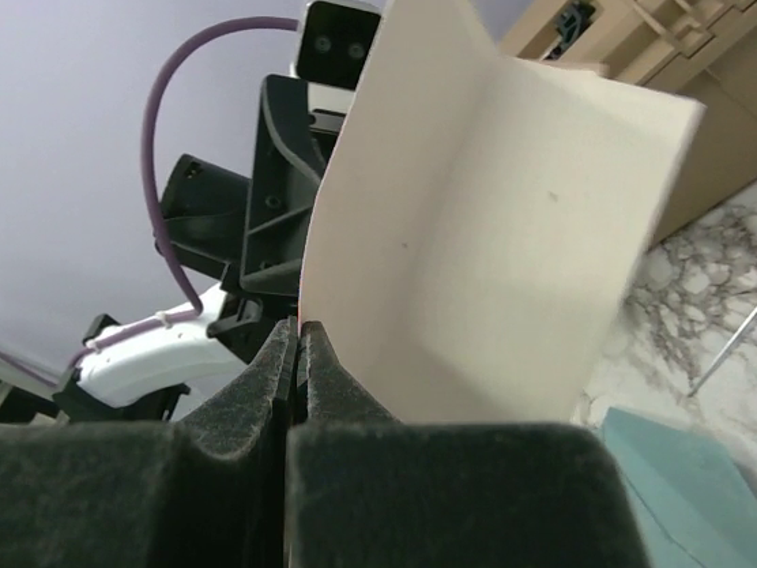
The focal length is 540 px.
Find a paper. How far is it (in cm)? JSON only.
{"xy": [494, 187], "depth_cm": 18.2}
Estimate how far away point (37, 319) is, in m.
0.838
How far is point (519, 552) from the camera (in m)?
0.029
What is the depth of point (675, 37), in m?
0.385
